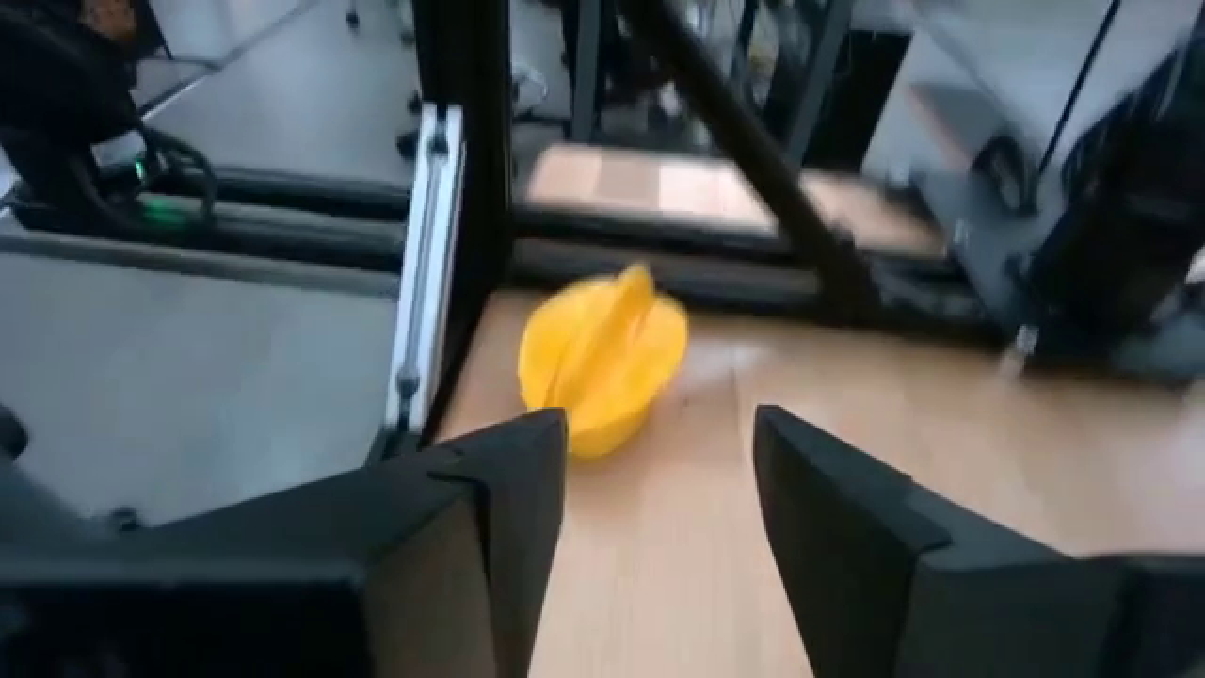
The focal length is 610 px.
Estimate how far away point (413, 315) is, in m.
0.294
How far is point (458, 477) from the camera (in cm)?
6.6
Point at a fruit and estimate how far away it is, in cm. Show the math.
Pixel: (599, 358)
Opposite edges: (550, 298), (651, 407)
Size in pixels = √((651 − 550)² + (407 − 298)²) = 149 px
True size ≈ 7.1 cm
Distance from the camera = focal length × true size / size in pixels = 610 × 7.1 / 149 = 29.1 cm
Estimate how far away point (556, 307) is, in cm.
28.6
